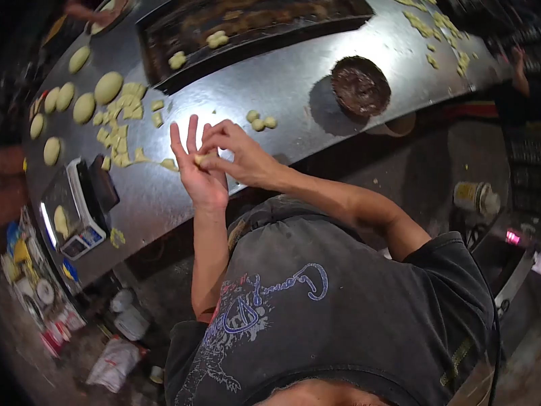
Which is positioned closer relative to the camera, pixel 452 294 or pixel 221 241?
pixel 452 294

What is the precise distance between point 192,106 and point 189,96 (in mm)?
44

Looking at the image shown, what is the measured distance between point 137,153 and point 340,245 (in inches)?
26.08

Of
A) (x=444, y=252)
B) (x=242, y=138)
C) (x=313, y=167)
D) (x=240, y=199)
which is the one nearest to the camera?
(x=444, y=252)

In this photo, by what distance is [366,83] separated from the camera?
19.97 inches

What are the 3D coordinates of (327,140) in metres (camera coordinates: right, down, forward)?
(0.170, -0.191, 0.595)

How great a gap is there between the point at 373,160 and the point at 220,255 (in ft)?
4.563

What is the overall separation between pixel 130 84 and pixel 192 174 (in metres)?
0.595

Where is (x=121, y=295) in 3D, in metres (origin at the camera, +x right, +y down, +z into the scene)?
(-1.313, 0.777, 1.316)

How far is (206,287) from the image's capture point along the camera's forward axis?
36.2 cm

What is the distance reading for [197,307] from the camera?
36.8 cm

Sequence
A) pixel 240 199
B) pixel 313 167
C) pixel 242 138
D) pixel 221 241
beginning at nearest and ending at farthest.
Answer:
1. pixel 242 138
2. pixel 221 241
3. pixel 240 199
4. pixel 313 167

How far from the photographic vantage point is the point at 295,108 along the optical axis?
0.576 metres

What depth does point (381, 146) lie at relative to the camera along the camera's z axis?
4.445 ft

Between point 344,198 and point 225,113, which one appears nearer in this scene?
point 344,198

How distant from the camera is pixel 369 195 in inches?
13.01

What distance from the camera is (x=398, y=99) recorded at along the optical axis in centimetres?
58.7

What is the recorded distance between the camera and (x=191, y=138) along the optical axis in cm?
35.8

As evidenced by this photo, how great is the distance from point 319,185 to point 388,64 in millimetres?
642

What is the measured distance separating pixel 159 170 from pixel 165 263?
1.047 meters

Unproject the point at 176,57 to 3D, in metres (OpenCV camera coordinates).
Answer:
(-0.315, -0.466, 0.497)

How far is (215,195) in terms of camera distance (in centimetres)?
33.2

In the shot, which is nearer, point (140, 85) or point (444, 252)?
point (444, 252)
